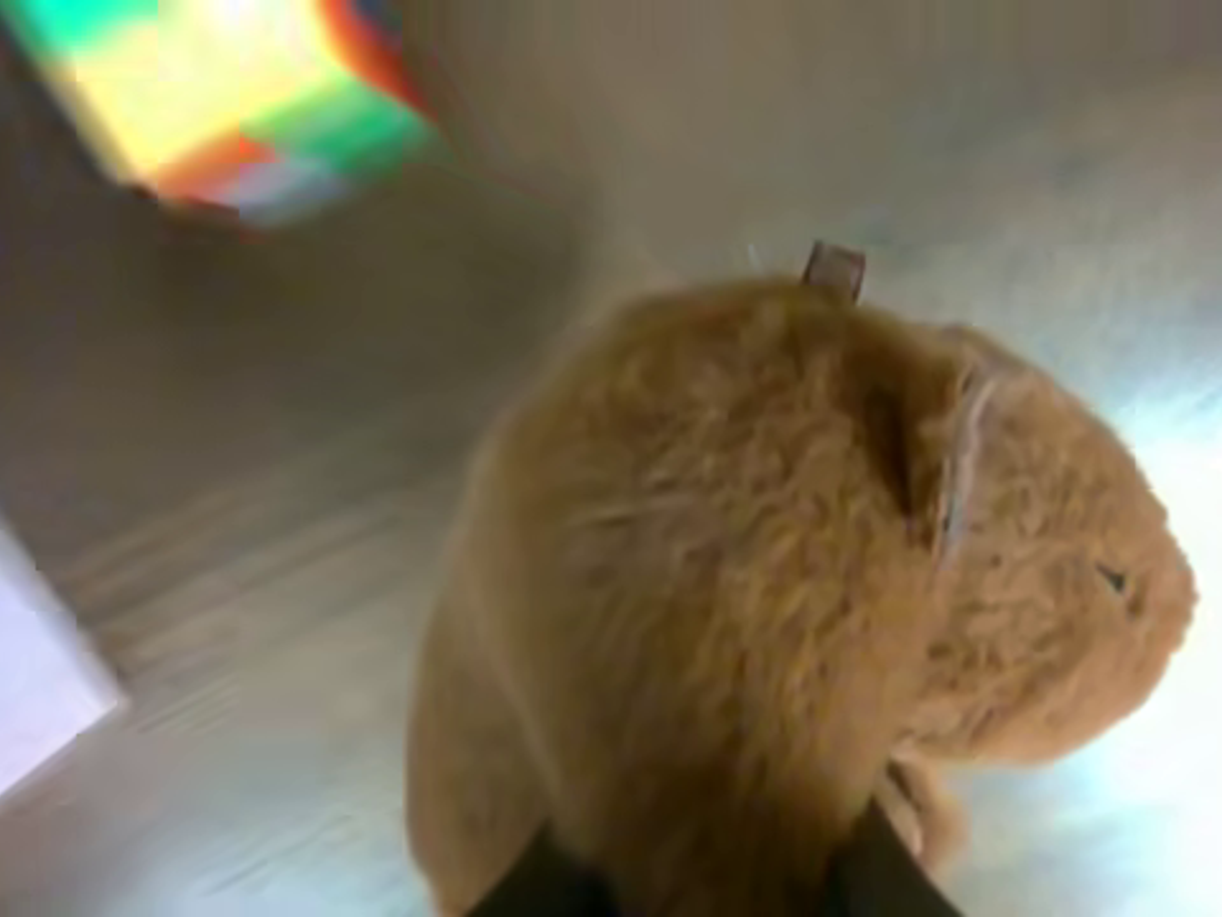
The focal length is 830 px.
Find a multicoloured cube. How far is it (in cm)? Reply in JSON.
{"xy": [217, 92], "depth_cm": 15.8}
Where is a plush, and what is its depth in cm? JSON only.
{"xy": [780, 561], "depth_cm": 7.6}
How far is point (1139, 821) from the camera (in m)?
0.264
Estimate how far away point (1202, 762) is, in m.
0.261
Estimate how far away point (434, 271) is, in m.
0.215
